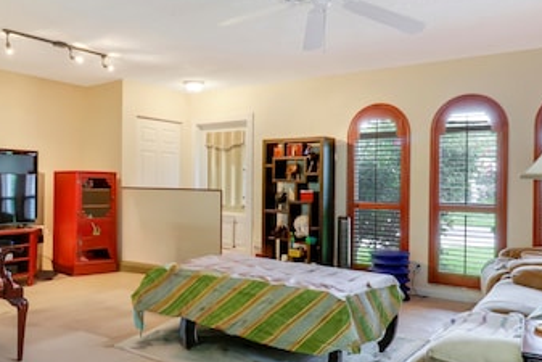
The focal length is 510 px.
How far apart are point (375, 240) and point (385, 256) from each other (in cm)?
52

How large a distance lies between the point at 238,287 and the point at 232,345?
0.63 m

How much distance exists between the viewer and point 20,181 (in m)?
5.72

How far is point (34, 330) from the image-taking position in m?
3.81

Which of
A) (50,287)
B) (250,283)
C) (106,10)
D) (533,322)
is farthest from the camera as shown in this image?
(50,287)

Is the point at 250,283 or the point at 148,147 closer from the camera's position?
the point at 250,283

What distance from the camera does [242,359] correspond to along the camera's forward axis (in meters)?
3.43

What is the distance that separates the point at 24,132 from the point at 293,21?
3.81 m

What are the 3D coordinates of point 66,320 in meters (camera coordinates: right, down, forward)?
(-1.78, 1.22, 4.14)

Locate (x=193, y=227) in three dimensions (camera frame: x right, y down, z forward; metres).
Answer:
(-0.94, 0.56, 5.96)

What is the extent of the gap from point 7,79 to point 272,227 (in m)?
3.81

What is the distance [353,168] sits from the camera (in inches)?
252

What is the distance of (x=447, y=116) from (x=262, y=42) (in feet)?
7.33

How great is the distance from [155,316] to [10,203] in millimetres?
2536

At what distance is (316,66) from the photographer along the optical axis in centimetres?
612

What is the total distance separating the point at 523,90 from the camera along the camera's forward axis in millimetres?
5588

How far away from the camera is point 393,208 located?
616cm

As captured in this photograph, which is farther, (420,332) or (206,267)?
(420,332)

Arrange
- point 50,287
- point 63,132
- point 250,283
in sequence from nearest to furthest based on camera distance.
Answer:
1. point 250,283
2. point 50,287
3. point 63,132

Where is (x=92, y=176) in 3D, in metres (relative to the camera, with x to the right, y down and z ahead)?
(-2.33, -0.06, 6.36)

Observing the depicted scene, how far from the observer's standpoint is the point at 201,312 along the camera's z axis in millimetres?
3420

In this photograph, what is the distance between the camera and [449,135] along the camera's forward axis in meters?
5.90

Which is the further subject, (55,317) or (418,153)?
(418,153)
